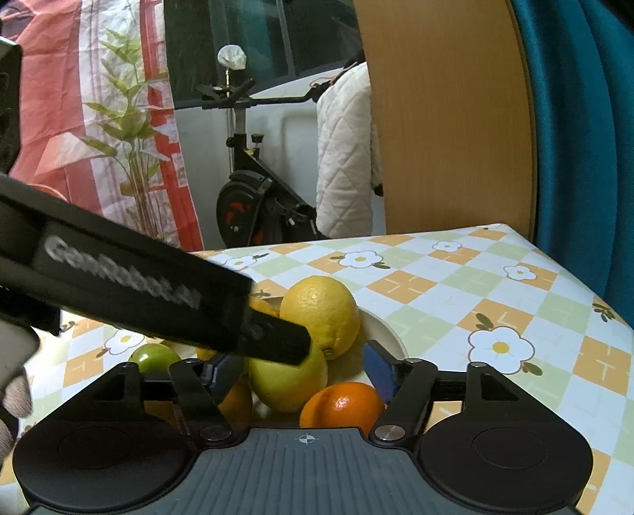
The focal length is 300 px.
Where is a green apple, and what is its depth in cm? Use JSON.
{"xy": [287, 382], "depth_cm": 15.1}
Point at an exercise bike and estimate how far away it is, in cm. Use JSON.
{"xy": [254, 198], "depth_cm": 125.4}
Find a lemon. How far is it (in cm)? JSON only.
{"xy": [323, 307], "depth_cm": 18.9}
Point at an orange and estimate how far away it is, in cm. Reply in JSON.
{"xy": [343, 404], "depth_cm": 12.9}
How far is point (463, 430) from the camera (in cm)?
5.3
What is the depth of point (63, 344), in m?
0.29
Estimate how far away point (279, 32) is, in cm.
126.6
